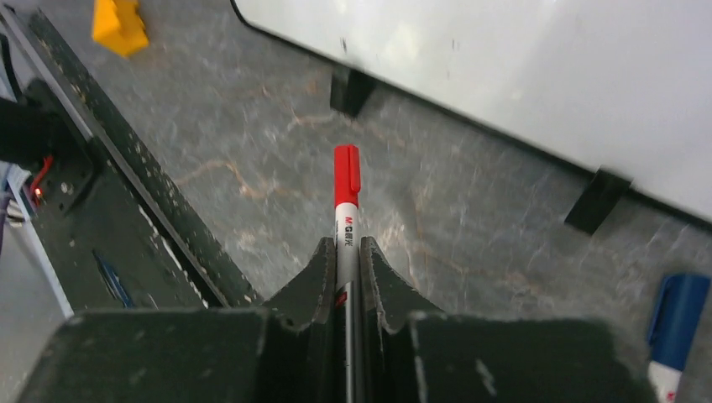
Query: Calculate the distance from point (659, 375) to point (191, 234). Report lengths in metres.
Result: Roughly 0.301 m in a straight line.
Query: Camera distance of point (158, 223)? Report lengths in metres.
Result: Close to 0.309 m.
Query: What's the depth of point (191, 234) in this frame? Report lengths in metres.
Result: It's roughly 0.294 m from the lens.
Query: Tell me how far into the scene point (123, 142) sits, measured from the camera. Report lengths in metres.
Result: 0.353 m.
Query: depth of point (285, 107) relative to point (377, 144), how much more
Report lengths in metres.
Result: 0.037 m, approximately.
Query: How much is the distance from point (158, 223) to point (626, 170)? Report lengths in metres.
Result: My estimate is 0.325 m.
